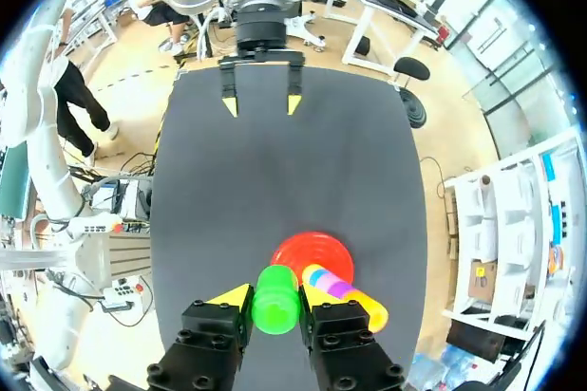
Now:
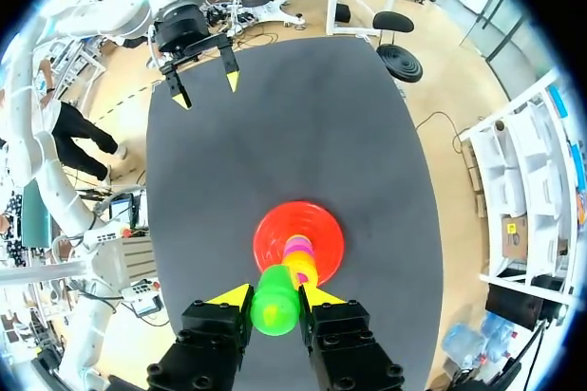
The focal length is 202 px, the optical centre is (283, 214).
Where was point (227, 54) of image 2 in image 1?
[296, 75]
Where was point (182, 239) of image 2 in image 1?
[189, 249]
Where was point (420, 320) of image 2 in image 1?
[401, 346]
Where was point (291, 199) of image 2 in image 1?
[311, 229]
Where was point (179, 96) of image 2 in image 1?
[232, 100]
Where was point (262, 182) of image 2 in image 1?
[286, 207]
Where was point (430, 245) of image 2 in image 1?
[419, 283]
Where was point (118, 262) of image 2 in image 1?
[102, 257]
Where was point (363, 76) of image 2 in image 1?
[388, 124]
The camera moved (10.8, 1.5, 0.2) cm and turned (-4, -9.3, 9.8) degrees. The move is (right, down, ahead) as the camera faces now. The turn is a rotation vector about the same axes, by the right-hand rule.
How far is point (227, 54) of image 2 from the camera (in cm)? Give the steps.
In image 1: (296, 75)
Lens distortion: too large to triangulate
Depth by eye ≈ 24.2 cm
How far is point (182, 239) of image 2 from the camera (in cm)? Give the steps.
In image 1: (189, 249)
Lens distortion: too large to triangulate
Depth by eye ≈ 41.2 cm
